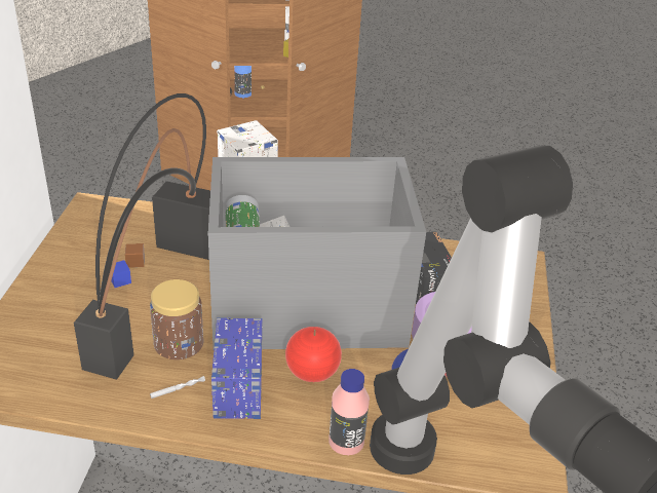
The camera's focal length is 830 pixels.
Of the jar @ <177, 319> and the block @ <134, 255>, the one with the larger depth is the block.
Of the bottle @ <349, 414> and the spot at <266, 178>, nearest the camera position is the bottle @ <349, 414>.
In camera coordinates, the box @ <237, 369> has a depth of 1.118 m.
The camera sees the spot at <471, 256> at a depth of 0.810 m.
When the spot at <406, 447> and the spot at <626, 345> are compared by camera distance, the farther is the spot at <626, 345>.
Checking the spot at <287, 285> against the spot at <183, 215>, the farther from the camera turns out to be the spot at <183, 215>.
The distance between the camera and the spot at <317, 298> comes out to 1.212 m.
